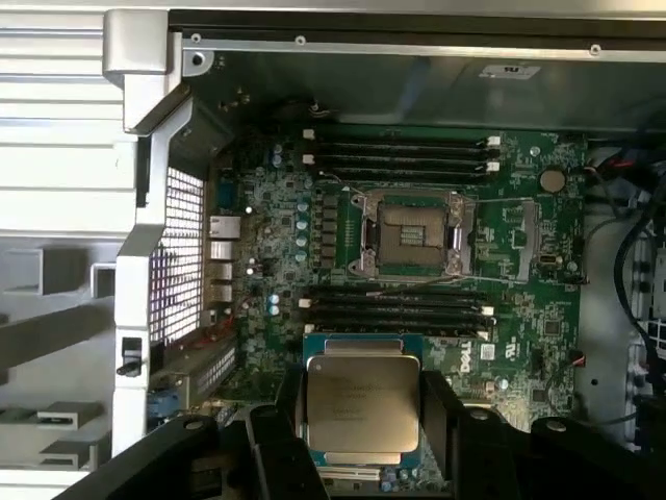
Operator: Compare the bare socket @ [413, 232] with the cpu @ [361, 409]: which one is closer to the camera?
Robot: The cpu.
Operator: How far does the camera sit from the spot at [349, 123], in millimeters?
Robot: Approximately 346 mm.
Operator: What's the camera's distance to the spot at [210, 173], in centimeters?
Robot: Roughly 32.0 cm.
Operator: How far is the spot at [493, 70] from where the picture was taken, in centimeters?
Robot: Approximately 23.3 cm.
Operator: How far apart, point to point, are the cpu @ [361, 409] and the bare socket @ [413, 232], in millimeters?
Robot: Approximately 224 mm.
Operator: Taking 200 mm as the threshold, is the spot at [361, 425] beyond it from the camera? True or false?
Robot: false
